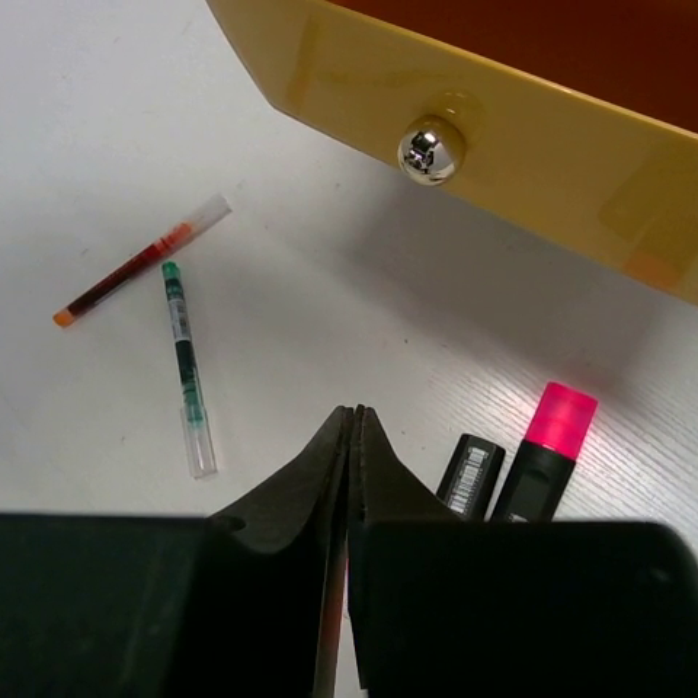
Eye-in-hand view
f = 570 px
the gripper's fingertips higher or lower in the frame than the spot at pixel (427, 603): Higher.
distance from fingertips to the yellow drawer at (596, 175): 0.102 meters.
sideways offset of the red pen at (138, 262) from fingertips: Left by 0.155 meters.
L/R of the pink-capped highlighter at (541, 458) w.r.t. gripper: Right.
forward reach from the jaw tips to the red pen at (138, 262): 0.206 meters.
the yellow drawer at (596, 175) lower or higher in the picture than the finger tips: Higher.
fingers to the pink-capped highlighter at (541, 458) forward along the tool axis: 0.053 meters.
